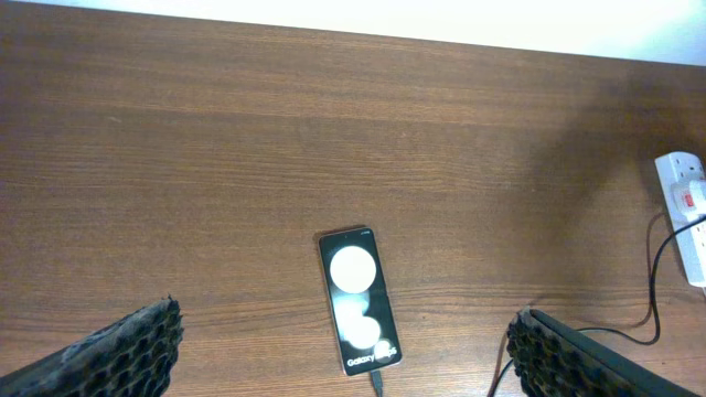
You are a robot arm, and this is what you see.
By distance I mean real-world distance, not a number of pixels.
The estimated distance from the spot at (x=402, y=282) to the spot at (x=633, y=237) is 378 mm.
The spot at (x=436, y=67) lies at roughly 559 mm from the camera.
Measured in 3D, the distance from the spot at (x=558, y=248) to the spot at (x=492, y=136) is 189 mm.
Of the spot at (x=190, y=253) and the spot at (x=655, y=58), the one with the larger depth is the spot at (x=655, y=58).
